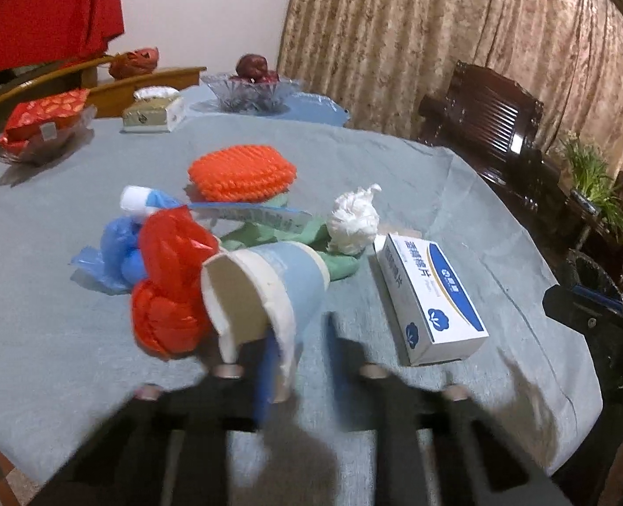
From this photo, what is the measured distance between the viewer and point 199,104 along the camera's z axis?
0.636 meters

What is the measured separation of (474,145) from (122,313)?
1986mm

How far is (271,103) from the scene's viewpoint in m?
0.587

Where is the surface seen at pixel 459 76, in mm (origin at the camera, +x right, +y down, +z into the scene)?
(1036, -1223, 1362)

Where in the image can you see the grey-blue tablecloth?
(58,332)

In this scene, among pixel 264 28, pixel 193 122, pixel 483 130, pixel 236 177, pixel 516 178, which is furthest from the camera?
pixel 264 28

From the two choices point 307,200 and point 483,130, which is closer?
point 307,200

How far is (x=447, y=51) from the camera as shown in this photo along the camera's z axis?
1.407 metres

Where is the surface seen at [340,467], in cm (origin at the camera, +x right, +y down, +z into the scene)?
(1.7, 11.5, 11.1)

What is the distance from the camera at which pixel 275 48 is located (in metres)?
1.972

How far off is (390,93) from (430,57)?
484mm

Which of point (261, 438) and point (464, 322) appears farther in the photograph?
point (464, 322)

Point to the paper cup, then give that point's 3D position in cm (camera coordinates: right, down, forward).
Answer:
(264, 293), at (-1.8, 1.6, 10.2)

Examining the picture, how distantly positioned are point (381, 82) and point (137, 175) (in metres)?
2.181

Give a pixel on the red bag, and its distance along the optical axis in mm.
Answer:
[167,284], 114 mm

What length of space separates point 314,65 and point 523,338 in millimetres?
2515

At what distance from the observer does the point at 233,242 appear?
7.19 inches

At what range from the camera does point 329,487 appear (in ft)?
0.331

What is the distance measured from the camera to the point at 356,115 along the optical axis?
2.101m

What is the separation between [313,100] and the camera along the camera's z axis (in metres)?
0.841
